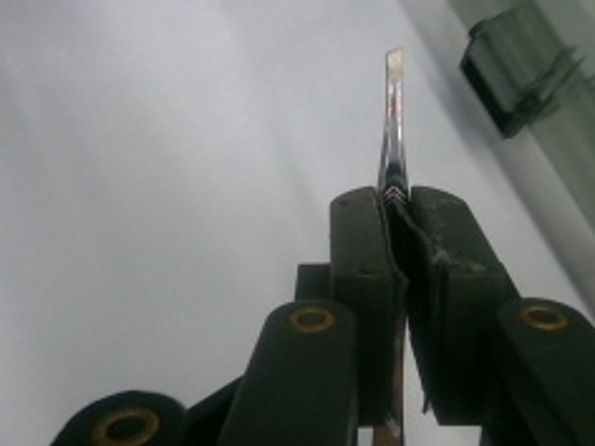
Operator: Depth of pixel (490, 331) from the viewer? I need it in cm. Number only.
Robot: 7.3
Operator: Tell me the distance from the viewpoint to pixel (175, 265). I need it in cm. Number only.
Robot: 16.8
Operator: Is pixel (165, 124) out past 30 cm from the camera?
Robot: no
